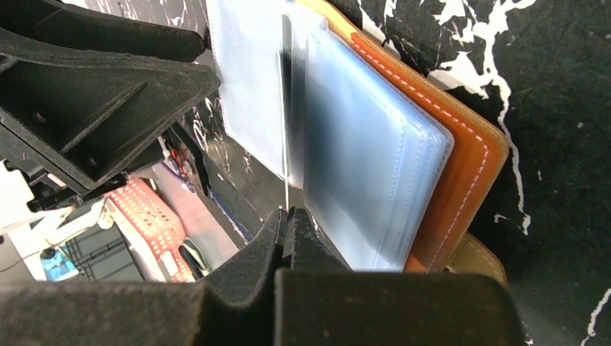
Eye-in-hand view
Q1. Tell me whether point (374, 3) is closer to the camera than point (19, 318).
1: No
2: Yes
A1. 1

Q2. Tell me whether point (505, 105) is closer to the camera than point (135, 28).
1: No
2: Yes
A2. 2

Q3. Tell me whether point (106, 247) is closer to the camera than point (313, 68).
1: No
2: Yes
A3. 1

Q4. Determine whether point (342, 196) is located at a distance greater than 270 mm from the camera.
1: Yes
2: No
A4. 2

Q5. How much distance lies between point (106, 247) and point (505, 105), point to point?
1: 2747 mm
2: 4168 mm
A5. 1

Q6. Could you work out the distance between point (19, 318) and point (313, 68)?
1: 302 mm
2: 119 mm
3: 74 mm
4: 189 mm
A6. 2

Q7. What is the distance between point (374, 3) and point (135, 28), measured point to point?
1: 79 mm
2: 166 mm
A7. 2

